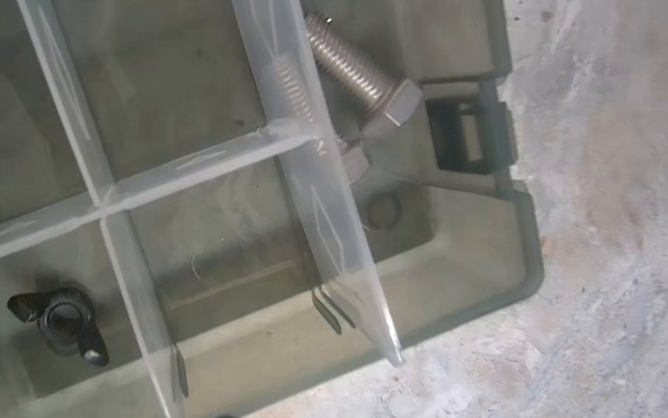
Roughly how far is the surface at (20, 304) from the surface at (197, 217) in the actual scene? Answer in a sentence.

Measured in 3D, the distance from the surface at (20, 304) to the surface at (197, 217) is 7.0 cm.

Roughly how far is the surface at (510, 327) from the surface at (636, 193) in the actual scene? Answer in a sentence.

Measured in 3D, the distance from the surface at (510, 327) to the surface at (636, 193) is 8.4 cm.

Roughly how far is the surface at (125, 397) from the surface at (569, 132) in the actual scene? Answer in a sentence.

Measured in 3D, the distance from the surface at (125, 397) to the surface at (569, 132) is 22.1 cm.

